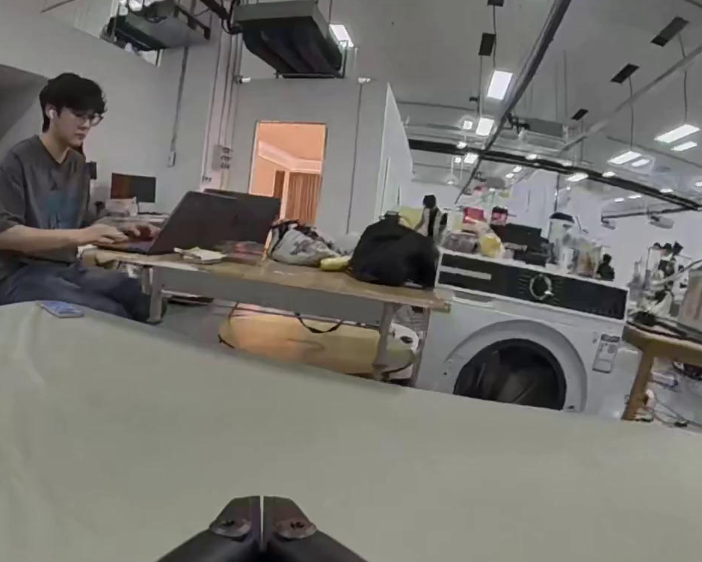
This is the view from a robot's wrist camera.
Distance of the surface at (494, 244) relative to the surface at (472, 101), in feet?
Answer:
23.3 ft
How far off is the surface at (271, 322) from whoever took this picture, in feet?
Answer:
5.9 ft
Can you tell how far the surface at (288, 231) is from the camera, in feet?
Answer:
4.3 ft
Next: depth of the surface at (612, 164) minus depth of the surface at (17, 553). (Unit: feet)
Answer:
23.1 ft
